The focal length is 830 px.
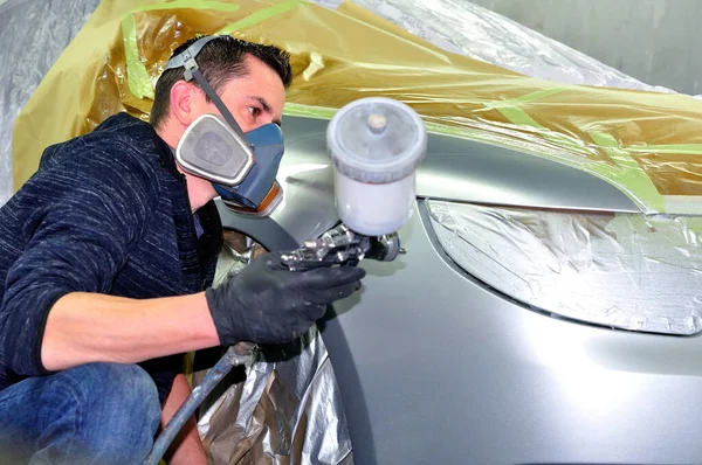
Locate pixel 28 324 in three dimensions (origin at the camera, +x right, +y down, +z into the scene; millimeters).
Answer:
(-464, 132, 1189)

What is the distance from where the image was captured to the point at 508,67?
2.61m

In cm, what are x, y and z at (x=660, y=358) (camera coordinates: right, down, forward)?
(51, 21, 136)

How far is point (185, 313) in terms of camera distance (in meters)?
1.23

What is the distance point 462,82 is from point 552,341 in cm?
88

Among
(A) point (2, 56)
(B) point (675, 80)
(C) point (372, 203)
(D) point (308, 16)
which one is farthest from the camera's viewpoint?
(B) point (675, 80)

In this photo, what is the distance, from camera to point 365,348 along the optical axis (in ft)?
4.70

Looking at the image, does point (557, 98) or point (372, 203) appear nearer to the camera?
point (372, 203)

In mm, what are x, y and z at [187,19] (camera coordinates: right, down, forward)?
(-441, -577, 2232)

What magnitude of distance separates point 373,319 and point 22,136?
146 centimetres

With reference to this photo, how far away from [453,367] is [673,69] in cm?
275

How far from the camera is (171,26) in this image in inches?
87.2

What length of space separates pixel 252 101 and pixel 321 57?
57 centimetres

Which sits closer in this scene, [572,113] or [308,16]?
[572,113]

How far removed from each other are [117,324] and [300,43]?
118cm

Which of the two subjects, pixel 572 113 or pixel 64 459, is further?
pixel 572 113

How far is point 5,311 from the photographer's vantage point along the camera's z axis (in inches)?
48.0

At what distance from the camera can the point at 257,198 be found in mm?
1532

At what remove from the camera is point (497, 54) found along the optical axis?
8.66 ft

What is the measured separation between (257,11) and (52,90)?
62 cm

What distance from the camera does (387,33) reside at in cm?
234

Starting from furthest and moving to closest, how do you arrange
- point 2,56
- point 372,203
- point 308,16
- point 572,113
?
point 2,56 → point 308,16 → point 572,113 → point 372,203

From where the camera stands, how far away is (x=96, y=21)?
2.40 meters
